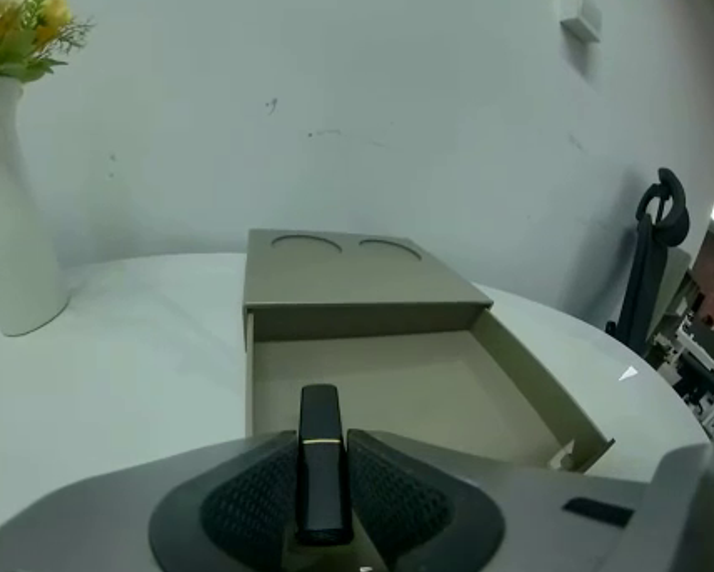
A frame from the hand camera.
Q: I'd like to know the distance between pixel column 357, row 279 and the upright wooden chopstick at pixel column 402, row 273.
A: The camera can't see the upright wooden chopstick from here.
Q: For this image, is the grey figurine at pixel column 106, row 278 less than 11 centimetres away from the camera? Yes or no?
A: This photo doesn't show any grey figurine.
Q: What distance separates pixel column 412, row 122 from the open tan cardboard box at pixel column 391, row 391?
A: Approximately 37.8 centimetres.
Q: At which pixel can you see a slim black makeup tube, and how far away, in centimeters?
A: column 321, row 421, 10.6 centimetres
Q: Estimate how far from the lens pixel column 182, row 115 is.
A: The camera is 26.9 centimetres from pixel column 182, row 115.
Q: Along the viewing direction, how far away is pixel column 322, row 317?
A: Somewhere near 20.1 centimetres.
